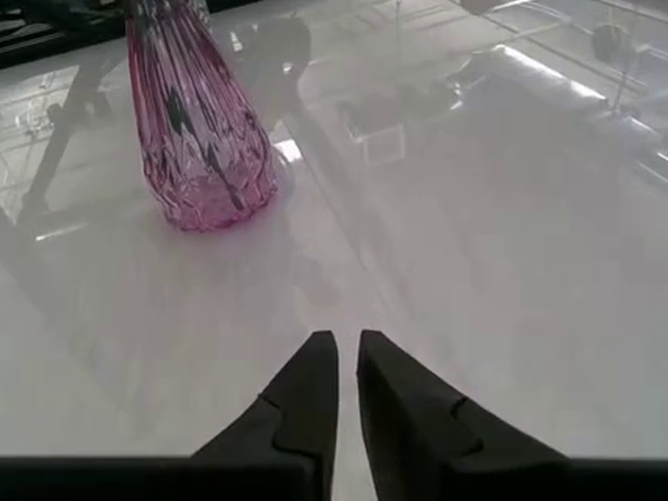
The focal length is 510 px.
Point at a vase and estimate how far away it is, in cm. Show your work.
Location: (205, 143)
Edge pixels: (136, 113), (242, 94)
Size in pixels = √((242 − 136)² + (113 − 94)²) = 108 px
Actual size ≈ 5.2 cm
Distance = focal length × actual size / size in pixels = 510 × 5.2 / 108 = 24.6 cm
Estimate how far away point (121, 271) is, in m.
0.255
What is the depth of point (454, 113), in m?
0.316
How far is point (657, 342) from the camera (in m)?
0.162
